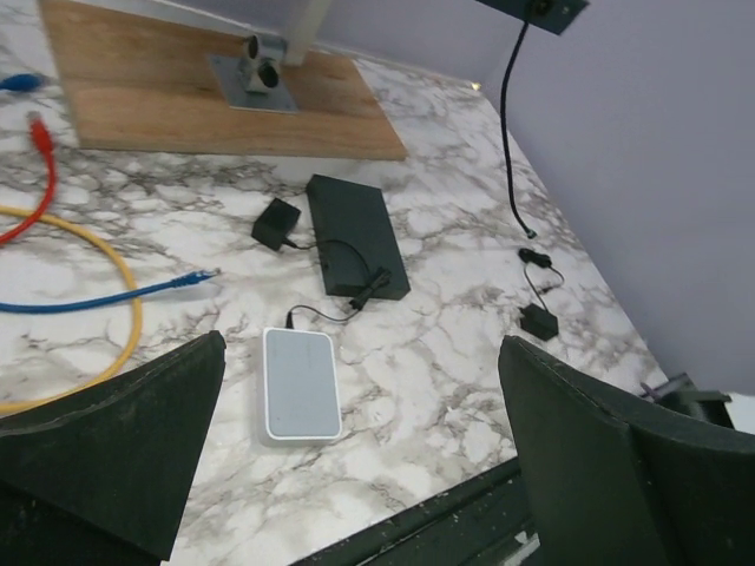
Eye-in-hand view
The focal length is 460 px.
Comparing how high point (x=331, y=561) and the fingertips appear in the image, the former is lower.
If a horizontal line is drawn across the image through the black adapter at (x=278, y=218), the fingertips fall below it.
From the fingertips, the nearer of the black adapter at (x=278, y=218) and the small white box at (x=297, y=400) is the small white box.
